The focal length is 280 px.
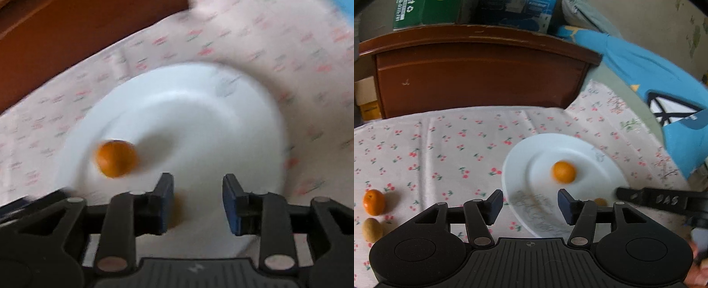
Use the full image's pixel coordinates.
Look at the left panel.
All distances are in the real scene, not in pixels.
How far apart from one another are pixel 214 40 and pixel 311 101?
0.460 ft

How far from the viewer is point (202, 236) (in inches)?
7.36

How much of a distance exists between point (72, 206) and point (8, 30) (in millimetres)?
328

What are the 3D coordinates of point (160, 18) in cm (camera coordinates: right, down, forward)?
(-2.5, -16.7, 35.8)

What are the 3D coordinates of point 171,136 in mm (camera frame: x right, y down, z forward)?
(-5, -6, 241)

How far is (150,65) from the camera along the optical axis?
31.7cm

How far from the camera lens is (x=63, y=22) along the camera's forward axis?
12.64 inches

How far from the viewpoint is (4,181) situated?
30.2 centimetres

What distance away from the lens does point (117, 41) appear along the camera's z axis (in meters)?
0.365

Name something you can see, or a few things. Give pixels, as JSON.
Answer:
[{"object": "small brown fruit", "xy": [177, 210]}]

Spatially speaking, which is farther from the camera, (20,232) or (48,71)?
(48,71)

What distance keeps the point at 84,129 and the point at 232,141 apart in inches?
6.10

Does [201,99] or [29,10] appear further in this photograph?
[29,10]

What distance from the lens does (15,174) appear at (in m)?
0.302

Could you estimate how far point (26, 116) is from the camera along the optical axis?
35.6 centimetres

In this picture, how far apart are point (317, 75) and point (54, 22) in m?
0.311

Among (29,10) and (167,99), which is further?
(29,10)

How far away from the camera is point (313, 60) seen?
18.3cm
